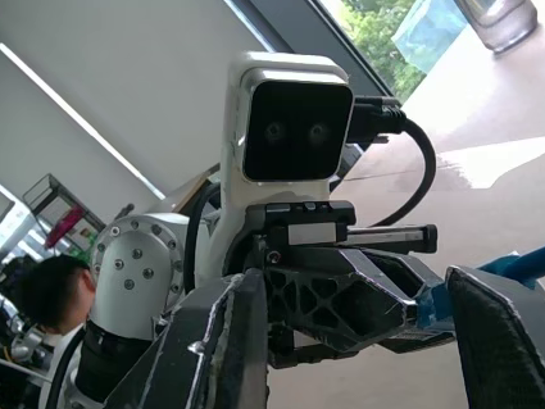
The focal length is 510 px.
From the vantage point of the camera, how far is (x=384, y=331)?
0.362ft

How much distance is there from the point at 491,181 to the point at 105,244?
304 millimetres

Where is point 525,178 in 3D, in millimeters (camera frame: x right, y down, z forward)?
(192, -20, 376)

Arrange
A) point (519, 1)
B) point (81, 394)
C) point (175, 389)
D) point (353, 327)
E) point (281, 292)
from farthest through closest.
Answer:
point (519, 1), point (81, 394), point (281, 292), point (353, 327), point (175, 389)

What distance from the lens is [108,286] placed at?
0.283 m

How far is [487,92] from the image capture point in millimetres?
569

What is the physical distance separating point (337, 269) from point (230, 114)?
8.6 centimetres

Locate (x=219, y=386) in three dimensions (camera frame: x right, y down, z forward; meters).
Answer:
(-0.007, 0.023, 0.063)

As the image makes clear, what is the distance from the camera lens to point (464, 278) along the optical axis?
0.282ft

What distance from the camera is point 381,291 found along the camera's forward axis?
0.365 feet

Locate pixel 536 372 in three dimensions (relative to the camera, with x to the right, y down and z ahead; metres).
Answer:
(0.034, 0.021, 0.062)

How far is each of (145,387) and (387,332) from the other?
0.204 feet

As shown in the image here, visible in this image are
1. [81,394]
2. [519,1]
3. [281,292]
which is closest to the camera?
[281,292]

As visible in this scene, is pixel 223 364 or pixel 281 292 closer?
pixel 223 364

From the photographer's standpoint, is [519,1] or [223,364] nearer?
[223,364]

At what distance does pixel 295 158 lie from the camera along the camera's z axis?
20.1cm

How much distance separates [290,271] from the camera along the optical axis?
16.7cm

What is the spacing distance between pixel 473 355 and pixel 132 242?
22.4 cm

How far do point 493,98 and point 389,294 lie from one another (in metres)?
0.510

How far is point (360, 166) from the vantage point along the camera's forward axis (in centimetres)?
69.8

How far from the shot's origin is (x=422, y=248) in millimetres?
204

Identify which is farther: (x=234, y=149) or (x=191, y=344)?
(x=234, y=149)
